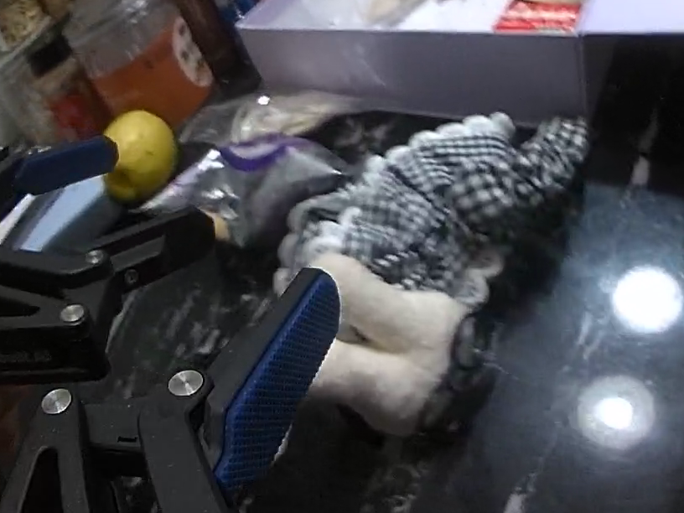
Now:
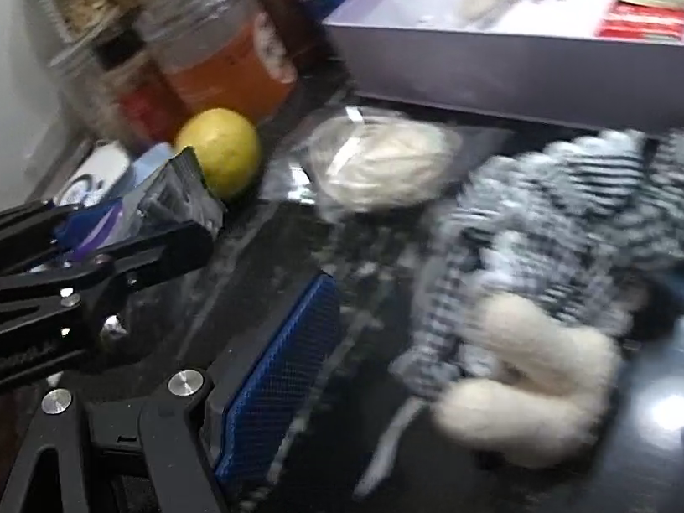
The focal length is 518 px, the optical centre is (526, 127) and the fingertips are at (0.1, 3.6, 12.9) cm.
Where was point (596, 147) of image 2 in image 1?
[456, 132]
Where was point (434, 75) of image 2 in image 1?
[337, 73]
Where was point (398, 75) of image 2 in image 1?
[303, 75]
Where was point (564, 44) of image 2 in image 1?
[456, 39]
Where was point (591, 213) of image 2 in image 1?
[442, 190]
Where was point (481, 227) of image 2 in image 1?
[328, 206]
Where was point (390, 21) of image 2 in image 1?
[297, 23]
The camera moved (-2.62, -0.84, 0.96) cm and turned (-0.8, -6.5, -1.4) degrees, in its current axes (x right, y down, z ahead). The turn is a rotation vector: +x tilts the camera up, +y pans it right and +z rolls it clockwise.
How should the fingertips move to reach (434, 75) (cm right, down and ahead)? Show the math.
In image 1: (337, 73)
Lens distortion: too large to triangulate
Estimated depth ≈ 28.5 cm
Right of the camera = (x - centre x) × depth / focal length = (434 - 526) × 28.5 / 518 = -5.1 cm
Down from the camera = (y - centre y) × depth / focal length = (75 - 127) × 28.5 / 518 = -2.9 cm
From the fingertips = (right, down, depth) - fingertips = (-5.1, -2.9, 28.5) - (0.1, 3.6, 12.9) = (-5.2, -6.5, 15.6) cm
Between the fingers? no
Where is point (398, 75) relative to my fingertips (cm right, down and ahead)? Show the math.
In image 1: (303, 75)
Lens distortion: too large to triangulate
Estimated depth ≈ 29.9 cm
Right of the camera ≈ -7.6 cm
Down from the camera ≈ -3.1 cm
From the fingertips = (right, down, depth) - fingertips = (-7.6, -3.1, 29.9) - (0.1, 3.6, 12.9) = (-7.7, -6.7, 17.0) cm
Between the fingers? no
